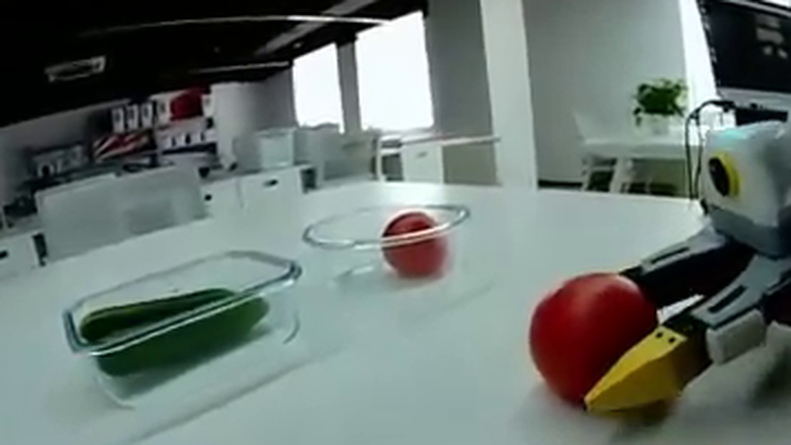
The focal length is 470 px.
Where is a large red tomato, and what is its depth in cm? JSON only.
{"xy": [598, 313], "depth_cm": 23.0}
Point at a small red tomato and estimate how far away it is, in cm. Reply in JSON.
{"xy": [415, 258], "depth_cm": 47.7}
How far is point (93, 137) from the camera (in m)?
5.259
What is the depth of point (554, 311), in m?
0.246
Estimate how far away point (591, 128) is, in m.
2.740
